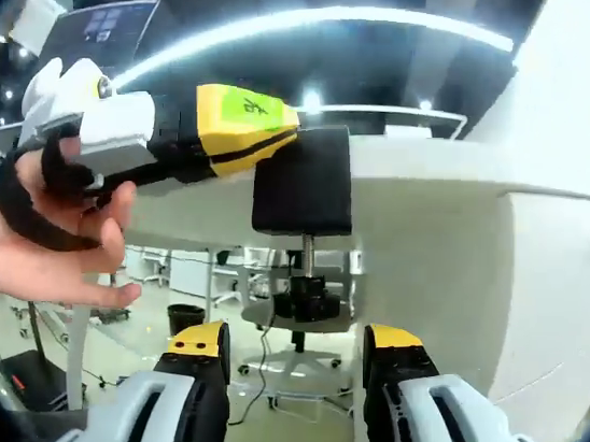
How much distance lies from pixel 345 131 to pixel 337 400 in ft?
3.49

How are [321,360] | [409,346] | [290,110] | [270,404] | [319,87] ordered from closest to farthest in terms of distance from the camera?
[409,346]
[290,110]
[270,404]
[321,360]
[319,87]

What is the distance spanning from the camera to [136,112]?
0.208ft

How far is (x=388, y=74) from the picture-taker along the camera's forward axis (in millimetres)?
2264

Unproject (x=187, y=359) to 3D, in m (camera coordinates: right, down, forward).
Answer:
(-0.041, 0.053, 0.068)

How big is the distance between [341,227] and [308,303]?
0.143 feet

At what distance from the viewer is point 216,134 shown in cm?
7.8

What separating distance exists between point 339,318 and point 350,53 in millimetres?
2655

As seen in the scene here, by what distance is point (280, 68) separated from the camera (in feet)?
7.60

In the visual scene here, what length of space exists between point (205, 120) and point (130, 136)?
3.0cm

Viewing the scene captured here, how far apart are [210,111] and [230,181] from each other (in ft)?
0.18

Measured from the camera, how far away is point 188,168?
0.10m

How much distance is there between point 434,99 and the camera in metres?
2.47

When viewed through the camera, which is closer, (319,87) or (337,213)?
(337,213)

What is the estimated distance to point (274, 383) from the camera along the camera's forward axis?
34.32 inches

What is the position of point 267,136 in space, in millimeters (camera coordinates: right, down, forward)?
(-12, -38, 96)

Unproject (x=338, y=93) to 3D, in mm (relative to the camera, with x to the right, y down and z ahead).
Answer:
(595, -1763, 2722)

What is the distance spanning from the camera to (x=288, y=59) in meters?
2.18

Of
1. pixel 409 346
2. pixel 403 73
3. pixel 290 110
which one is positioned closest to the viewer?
pixel 409 346

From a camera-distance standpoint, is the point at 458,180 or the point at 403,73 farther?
the point at 403,73

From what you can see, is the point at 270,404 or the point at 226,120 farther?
the point at 270,404

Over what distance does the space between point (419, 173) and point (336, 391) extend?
1090mm

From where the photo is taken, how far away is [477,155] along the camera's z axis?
95 mm
